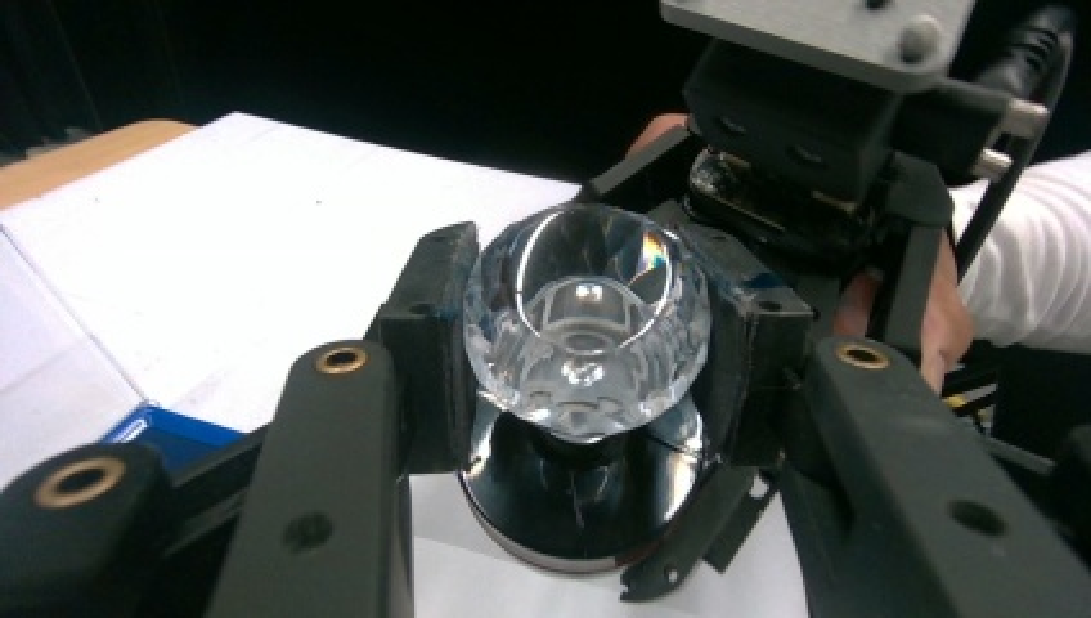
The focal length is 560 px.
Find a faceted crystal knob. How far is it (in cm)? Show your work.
Position in the image: (587, 320)
Endpoints: (472, 358), (704, 281)
Span in pixels = sqrt((704 - 472)^2 + (358 - 281)^2) = 244 px
Actual span: about 4.1 cm
Distance = focal length * actual span / span in pixels = 560 * 4.1 / 244 = 9.4 cm
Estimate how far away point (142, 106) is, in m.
1.07
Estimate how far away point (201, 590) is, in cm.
6.4
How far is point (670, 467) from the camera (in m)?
0.12
